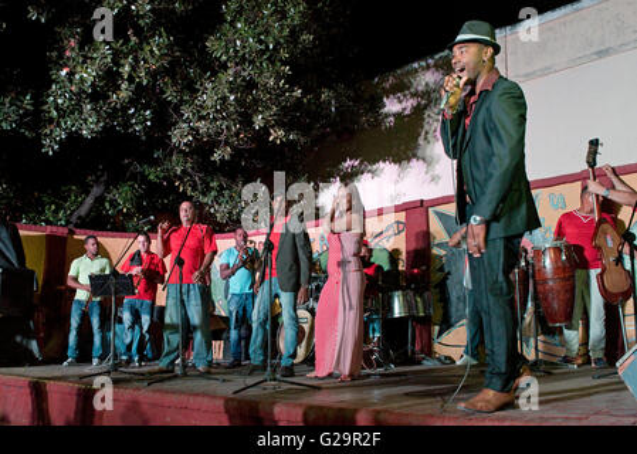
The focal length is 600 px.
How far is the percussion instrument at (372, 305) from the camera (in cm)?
881.2
